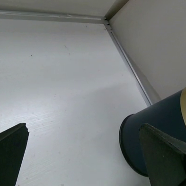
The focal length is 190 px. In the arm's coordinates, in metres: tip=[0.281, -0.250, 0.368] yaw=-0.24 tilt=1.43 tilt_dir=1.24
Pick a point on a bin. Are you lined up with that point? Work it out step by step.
Bin: at (162, 115)
Where the gripper would land if it went straight down: (11, 180)
Gap right in the picture ≈ 0.326 m
Gap up in the picture ≈ 0.162 m
Picture right, in the arm's axes = (cos(yaw), sin(yaw)) = (cos(-0.24), sin(-0.24)) = (0.971, -0.238)
Picture up, in the arm's axes = (-sin(yaw), cos(yaw)) = (0.238, 0.971)
Move = gap right · picture right + gap up · picture up = 0.326 · (0.971, -0.238) + 0.162 · (0.238, 0.971) = (0.355, 0.080) m
Goal = tip + move = (0.281, -0.250) + (0.355, 0.080) = (0.636, -0.170) m
Length of the move = √(0.355² + 0.080²) = 0.364 m
Lined up (within 0.02 m)? 0.364 ≥ 0.02, so no
